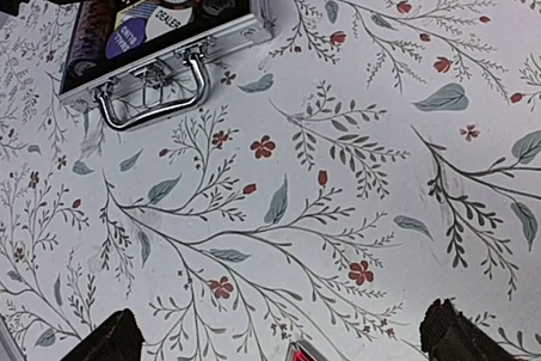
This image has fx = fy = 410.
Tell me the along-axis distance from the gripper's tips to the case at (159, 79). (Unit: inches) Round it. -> ~10 inches
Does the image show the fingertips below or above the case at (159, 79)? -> below
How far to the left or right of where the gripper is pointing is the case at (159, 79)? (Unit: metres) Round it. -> 0.10 metres to the left
